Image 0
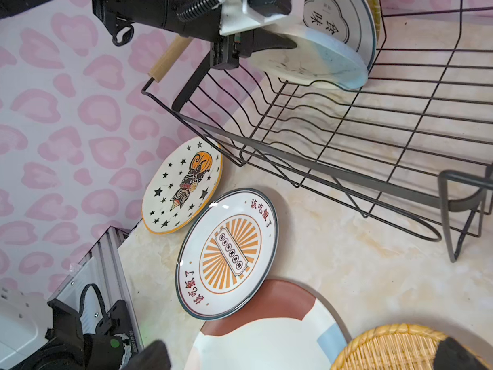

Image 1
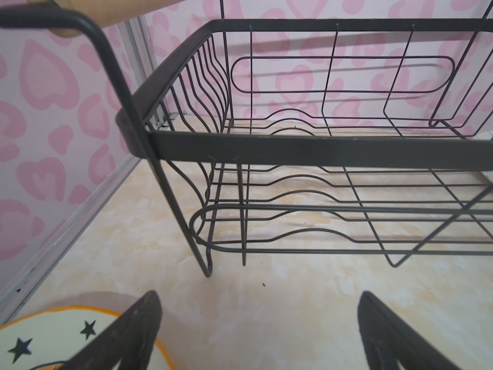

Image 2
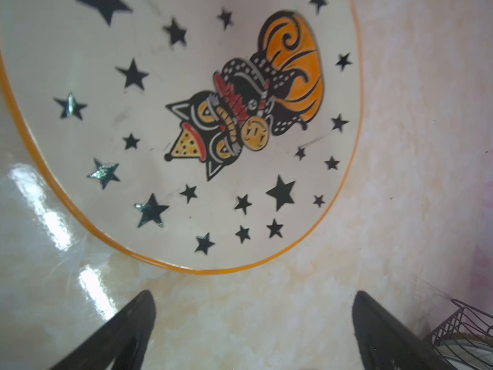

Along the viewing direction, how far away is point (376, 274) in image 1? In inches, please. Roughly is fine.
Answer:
8 inches
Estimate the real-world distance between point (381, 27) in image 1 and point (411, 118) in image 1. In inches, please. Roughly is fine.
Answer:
7 inches
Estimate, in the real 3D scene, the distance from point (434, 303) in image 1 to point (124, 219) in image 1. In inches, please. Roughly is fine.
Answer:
13 inches
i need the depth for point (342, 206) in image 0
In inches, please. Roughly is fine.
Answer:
14 inches
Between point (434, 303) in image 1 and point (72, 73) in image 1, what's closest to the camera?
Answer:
point (434, 303) in image 1
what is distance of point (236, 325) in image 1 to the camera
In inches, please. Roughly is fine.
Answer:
7 inches
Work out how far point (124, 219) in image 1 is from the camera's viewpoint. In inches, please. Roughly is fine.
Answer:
10 inches
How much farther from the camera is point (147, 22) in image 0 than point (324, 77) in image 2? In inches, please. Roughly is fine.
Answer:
5 inches
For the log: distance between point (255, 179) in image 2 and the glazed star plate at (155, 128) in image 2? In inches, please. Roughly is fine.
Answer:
3 inches
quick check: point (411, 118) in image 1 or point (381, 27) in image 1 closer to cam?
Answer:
point (381, 27) in image 1
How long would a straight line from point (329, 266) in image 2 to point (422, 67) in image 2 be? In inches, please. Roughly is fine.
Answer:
10 inches
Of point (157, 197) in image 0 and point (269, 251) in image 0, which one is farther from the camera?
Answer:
point (157, 197) in image 0
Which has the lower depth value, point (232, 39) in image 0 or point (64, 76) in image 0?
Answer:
point (232, 39) in image 0
